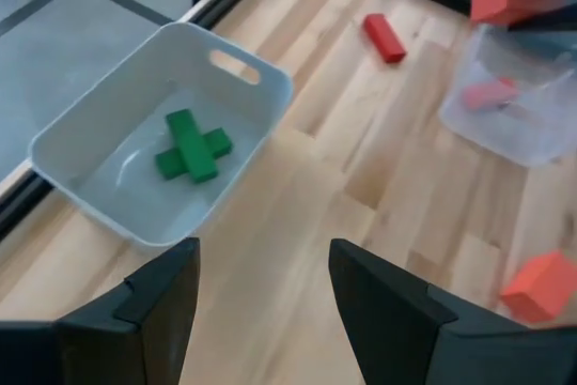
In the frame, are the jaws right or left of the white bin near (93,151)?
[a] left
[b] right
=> [b]
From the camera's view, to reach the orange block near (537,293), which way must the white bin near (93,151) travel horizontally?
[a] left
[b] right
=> [b]
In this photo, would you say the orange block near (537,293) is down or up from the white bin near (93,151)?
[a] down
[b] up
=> [a]
